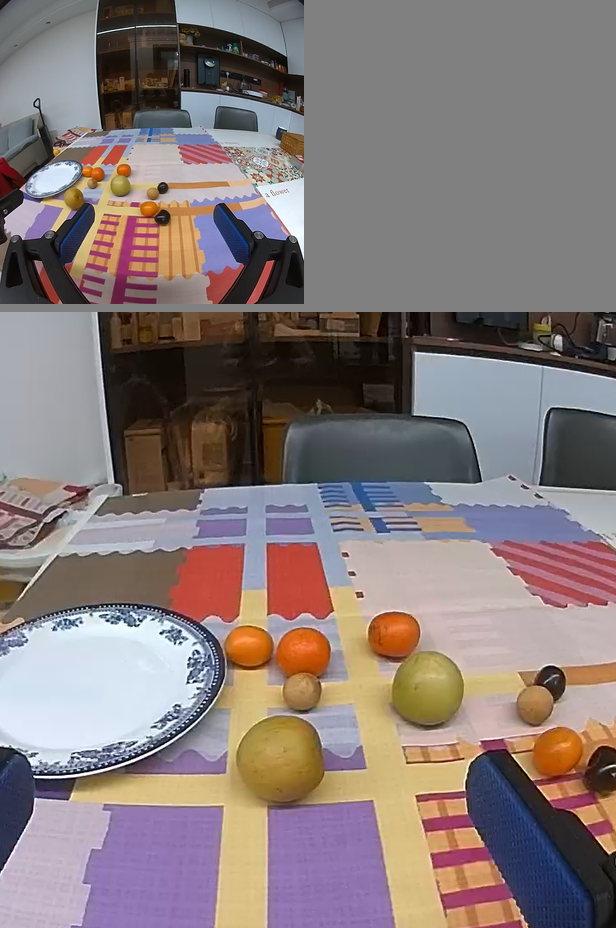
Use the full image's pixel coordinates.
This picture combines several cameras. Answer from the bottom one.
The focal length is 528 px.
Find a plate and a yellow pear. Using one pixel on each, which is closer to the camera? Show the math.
Plate: pixel (85, 750), depth: about 30.9 cm
Yellow pear: pixel (281, 759), depth: about 26.5 cm
Depths: 26.5 < 30.9
Answer: yellow pear
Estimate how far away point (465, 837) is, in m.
0.249
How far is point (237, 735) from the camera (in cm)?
33.6
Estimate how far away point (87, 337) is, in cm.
153.0
